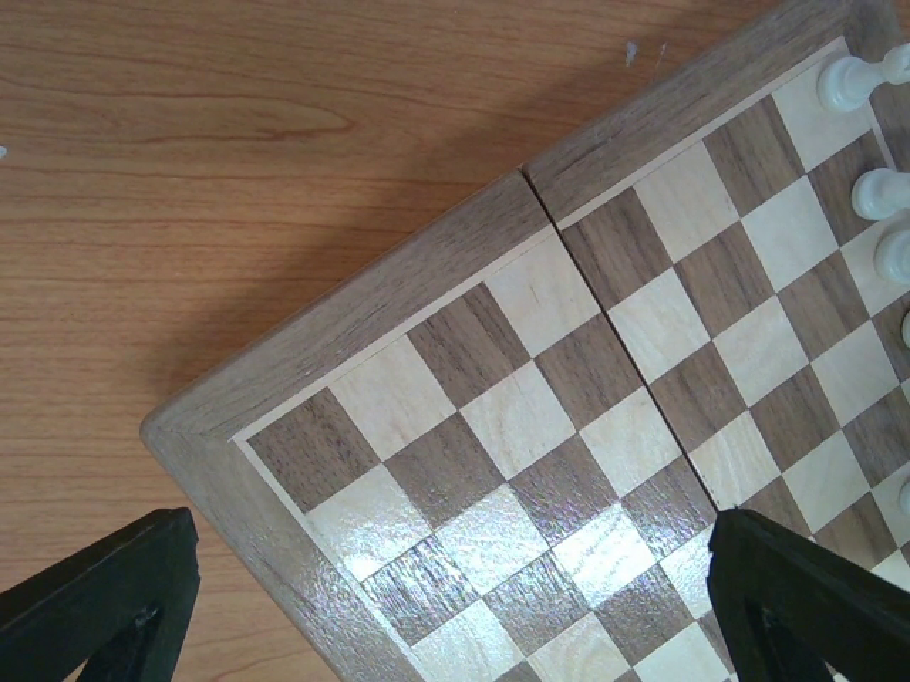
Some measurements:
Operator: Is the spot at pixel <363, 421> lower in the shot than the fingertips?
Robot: no
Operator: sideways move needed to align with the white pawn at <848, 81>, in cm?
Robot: right 13.5
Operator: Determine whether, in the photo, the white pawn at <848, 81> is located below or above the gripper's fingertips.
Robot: above
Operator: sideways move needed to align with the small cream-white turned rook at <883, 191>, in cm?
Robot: right 14.7
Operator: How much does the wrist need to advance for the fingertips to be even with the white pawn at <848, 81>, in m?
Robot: 0.138
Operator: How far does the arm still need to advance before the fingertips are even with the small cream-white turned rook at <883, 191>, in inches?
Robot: 4.8
